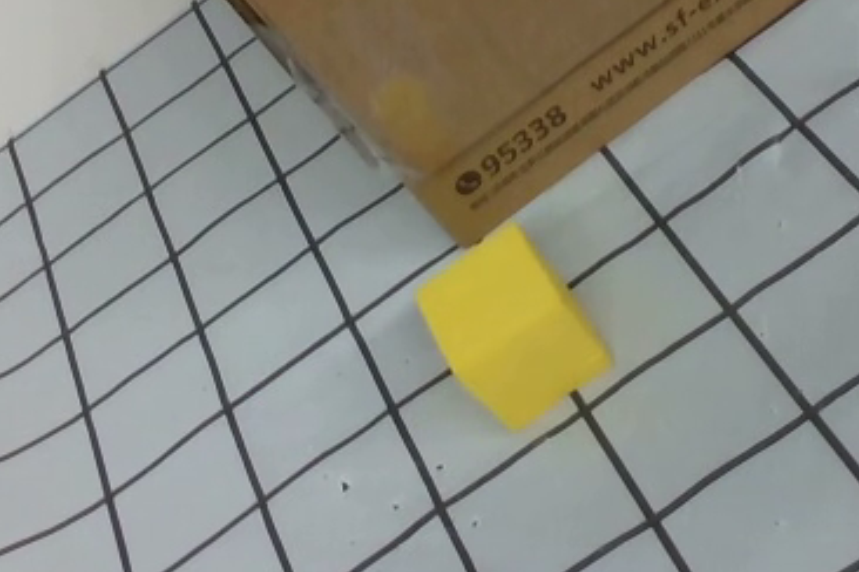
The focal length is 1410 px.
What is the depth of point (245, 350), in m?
0.47
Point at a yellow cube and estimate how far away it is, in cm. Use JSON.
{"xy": [512, 334], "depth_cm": 37.6}
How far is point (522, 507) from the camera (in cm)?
38.5
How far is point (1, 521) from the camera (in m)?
0.47
